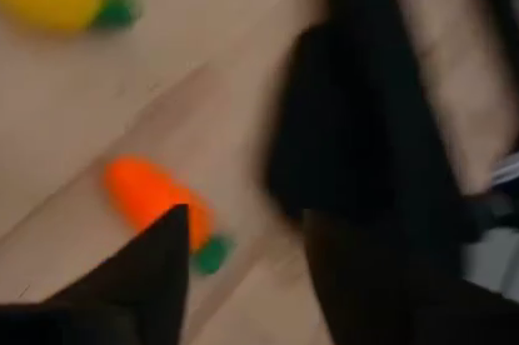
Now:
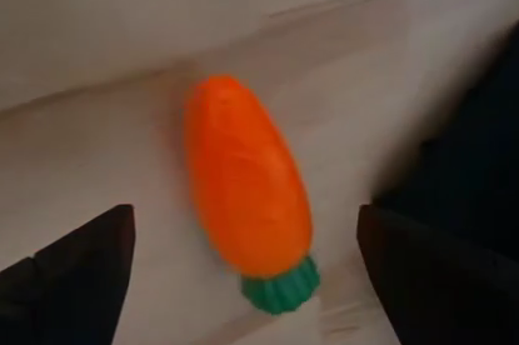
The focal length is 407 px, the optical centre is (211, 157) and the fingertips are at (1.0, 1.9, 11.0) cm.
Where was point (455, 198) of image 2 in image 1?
[305, 163]
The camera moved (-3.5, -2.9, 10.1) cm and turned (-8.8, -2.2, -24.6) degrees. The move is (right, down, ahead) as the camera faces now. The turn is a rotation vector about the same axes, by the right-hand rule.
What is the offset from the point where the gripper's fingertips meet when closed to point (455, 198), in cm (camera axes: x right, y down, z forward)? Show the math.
In image 1: (305, 163)
Lens distortion: small
With the camera's turn undone = (305, 163) rotated by (8.8, 2.2, 24.6) degrees = (323, 144)
Parallax in x = 323 - 455 = -132 px
Pixels from centre = 323 - 211 = 112 px
Depth = (focal length * move right - pixels from centre * move ahead) / parallax = (407 * (-3.5) - 112 * 10.1) / (-132) = (-1424.5 - 1131.2) / (-132) = -2555.7 / (-132) = 19.4 cm
Right of the camera = (x - centre x) * depth / focal length = (455 - 211) * 19.4 / 407 = 11.6 cm
Down from the camera = (y - centre y) * depth / focal length = (198 - 157) * 19.4 / 407 = 2.0 cm
Offset = (right, down, depth) - fingertips = (11.6, 2.0, 19.4) - (1.0, 1.9, 11.0) = (10.6, 0.1, 8.4) cm
Would closing now pinch that exact spot? no
